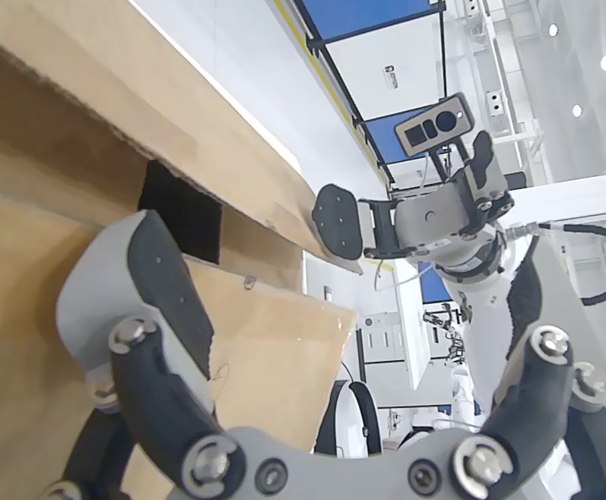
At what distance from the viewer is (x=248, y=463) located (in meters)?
0.065

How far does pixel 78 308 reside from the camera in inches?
3.48

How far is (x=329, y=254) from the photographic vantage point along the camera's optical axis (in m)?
0.272

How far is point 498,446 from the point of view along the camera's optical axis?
5.9 centimetres

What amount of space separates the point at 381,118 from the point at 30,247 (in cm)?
425.3

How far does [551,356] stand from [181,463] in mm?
77

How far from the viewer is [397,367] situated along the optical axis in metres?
2.954

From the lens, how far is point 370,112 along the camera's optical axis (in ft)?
12.634

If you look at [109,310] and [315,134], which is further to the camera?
[315,134]

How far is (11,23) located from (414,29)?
3272mm

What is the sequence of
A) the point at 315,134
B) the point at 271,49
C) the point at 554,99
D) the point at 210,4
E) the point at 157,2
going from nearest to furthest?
the point at 157,2 < the point at 210,4 < the point at 271,49 < the point at 315,134 < the point at 554,99

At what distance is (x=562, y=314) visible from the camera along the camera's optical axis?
3.30 inches

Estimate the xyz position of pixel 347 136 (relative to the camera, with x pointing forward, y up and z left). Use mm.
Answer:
(3781, 1213, -478)

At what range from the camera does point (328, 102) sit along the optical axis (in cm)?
324.0

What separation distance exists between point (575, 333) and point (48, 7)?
17.5 cm

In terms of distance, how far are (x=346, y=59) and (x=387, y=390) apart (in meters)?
2.848

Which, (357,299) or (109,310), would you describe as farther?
(357,299)

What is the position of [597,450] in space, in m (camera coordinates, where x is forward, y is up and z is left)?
(0.066, -0.041, -0.058)

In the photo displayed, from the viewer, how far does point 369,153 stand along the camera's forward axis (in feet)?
15.099

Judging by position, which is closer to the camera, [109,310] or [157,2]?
[109,310]

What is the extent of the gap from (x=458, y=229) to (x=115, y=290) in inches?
8.94

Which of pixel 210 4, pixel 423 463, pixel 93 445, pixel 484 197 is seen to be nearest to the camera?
pixel 423 463

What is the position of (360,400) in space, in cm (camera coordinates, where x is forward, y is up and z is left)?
(193.4, -78.7, -30.4)
